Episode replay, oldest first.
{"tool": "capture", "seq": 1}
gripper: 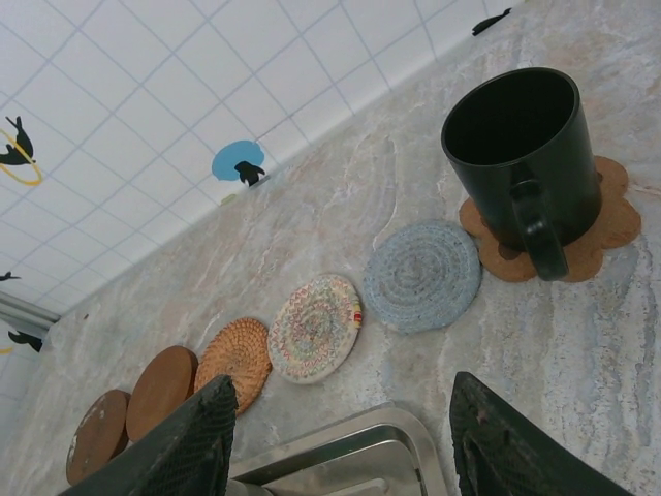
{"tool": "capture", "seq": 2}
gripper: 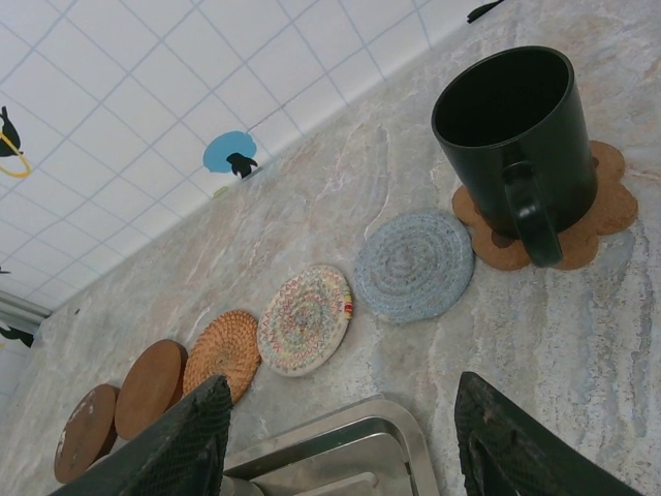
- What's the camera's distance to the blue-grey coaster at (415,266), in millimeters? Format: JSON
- {"value_mm": 325}
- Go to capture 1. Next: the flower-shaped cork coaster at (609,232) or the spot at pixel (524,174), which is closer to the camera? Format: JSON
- {"value": "spot at pixel (524,174)"}
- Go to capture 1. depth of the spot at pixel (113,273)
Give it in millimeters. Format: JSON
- {"value_mm": 771}
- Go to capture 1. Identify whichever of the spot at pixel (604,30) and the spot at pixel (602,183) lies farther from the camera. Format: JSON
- {"value": "spot at pixel (604,30)"}
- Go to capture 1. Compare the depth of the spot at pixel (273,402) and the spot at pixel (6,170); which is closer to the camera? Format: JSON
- {"value": "spot at pixel (273,402)"}
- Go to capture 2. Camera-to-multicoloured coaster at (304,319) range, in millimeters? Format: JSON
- {"value_mm": 366}
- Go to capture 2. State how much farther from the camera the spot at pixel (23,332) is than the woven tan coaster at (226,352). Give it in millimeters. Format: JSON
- {"value_mm": 392}
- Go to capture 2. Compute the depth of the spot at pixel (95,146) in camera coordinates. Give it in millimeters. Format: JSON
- {"value_mm": 576}
